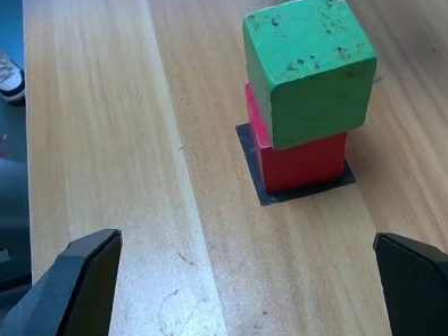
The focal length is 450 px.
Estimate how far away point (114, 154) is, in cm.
25.6
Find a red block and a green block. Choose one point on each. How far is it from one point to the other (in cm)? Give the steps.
Red block: pixel (309, 163), depth ≈ 20.8 cm
Green block: pixel (309, 51), depth ≈ 16.2 cm
Offset across the image ≈ 3.6 cm
Depth offset = 20.8 - 16.2 = 4.6 cm
Total distance = √(offset across the image² + depth offset²) = √(3.6² + 4.6²) = 5.8 cm
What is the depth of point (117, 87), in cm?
28.0
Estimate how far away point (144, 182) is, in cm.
24.3
